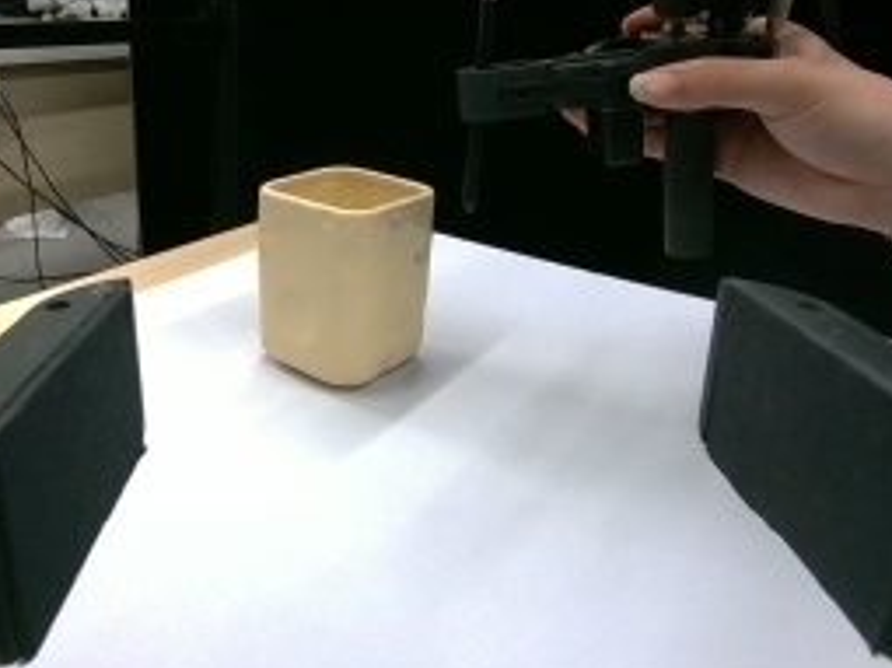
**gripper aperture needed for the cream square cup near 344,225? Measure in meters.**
About 0.099 meters.

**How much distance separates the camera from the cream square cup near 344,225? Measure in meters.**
About 0.404 meters.

